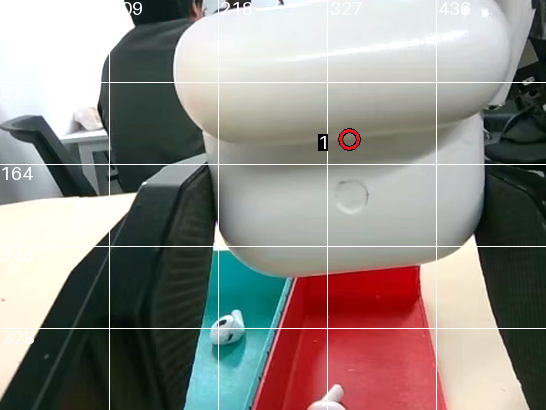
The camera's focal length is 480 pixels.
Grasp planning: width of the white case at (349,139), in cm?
about 5.0 centimetres
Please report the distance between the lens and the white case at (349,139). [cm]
about 8.3 centimetres
